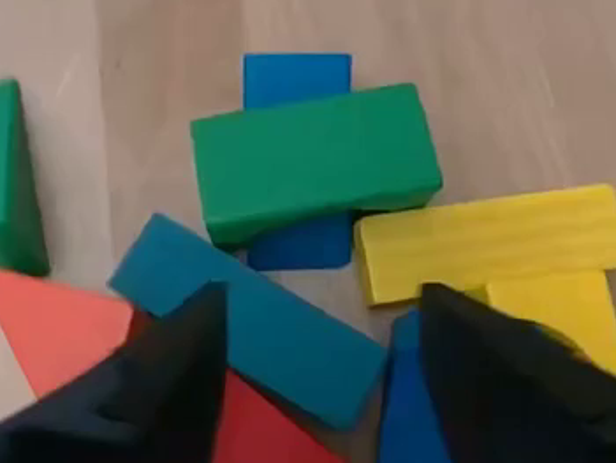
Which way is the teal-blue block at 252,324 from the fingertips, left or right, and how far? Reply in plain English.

It comes to 0.015 m left.

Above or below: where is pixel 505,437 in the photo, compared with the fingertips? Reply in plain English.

In the photo, pixel 505,437 is below the fingertips.

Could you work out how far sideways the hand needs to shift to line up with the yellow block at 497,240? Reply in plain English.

I'd say 0.049 m right.

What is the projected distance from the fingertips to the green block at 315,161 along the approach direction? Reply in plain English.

Around 0.041 m to go.

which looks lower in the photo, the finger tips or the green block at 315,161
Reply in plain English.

The finger tips are lower in the photo.

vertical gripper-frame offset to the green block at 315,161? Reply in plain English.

The green block at 315,161 is 0.021 m up.

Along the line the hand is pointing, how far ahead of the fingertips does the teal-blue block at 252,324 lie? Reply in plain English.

Roughly 0.031 m.

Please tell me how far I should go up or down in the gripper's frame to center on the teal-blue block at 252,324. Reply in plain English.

Jog 0.019 m down.

